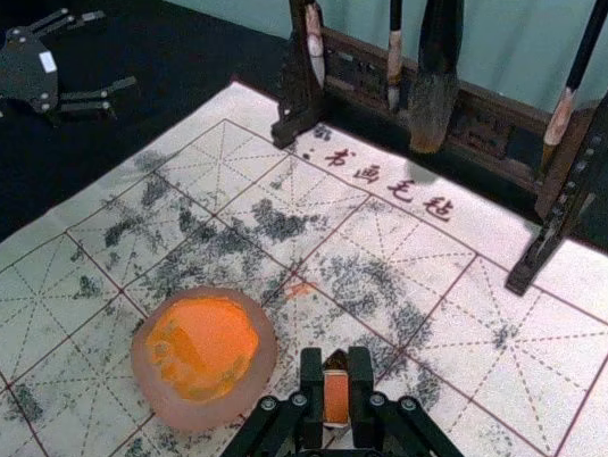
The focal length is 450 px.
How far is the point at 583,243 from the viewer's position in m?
0.322

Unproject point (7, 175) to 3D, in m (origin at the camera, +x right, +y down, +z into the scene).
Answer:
(-0.311, -0.056, 0.471)

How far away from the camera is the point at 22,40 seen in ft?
1.137

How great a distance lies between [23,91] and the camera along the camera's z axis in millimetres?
333

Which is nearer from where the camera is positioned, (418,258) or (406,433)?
(406,433)

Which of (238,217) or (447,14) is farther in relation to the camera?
(238,217)

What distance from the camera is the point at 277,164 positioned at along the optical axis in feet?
1.400

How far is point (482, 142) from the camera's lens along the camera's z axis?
0.311 metres

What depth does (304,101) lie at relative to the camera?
0.426m

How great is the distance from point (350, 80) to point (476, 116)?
125 mm

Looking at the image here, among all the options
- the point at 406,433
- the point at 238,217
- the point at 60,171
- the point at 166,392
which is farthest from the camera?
the point at 60,171

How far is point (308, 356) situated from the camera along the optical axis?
0.152m

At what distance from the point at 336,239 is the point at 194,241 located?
0.121 metres

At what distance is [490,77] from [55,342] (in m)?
0.435

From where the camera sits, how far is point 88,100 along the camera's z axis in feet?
1.113

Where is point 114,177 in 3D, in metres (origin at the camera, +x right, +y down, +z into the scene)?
(-0.190, -0.051, 0.449)

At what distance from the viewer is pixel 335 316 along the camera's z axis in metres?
0.317

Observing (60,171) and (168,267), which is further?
(60,171)

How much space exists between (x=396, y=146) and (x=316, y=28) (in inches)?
5.07

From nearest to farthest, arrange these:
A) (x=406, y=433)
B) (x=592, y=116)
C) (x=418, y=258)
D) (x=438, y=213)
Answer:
(x=406, y=433), (x=592, y=116), (x=418, y=258), (x=438, y=213)

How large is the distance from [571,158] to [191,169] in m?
0.323

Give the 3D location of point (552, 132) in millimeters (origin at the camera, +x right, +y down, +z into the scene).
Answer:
(143, -55, 251)

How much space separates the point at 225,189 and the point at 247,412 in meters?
0.203
